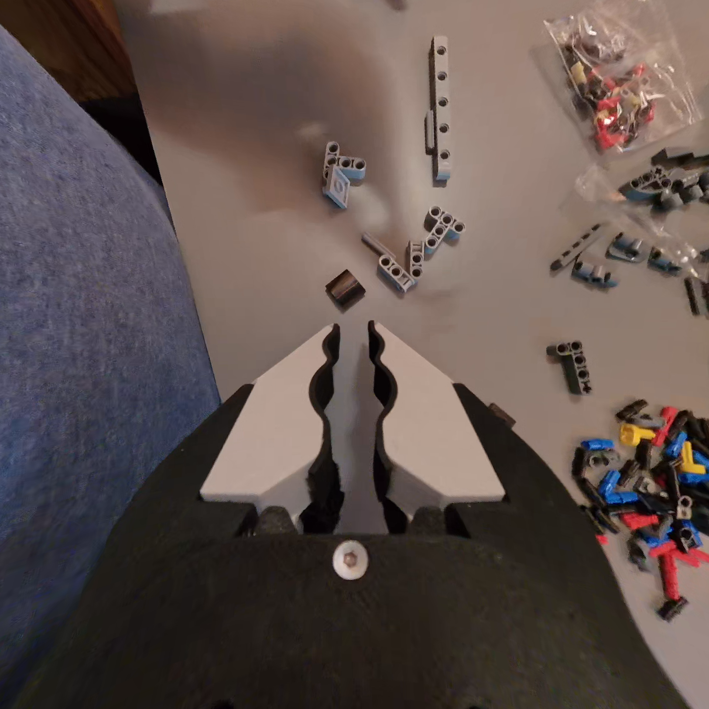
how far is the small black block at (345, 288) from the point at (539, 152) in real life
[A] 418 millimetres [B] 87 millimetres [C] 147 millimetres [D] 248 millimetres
C
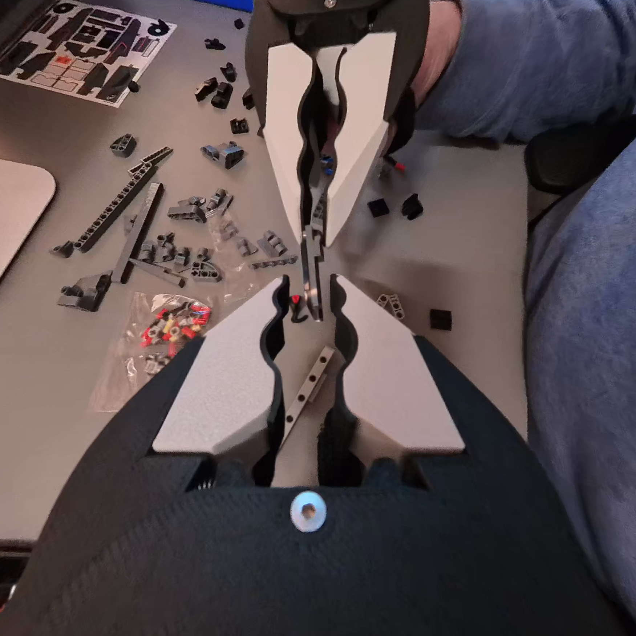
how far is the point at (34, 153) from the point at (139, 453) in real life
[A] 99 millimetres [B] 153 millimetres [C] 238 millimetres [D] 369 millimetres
D
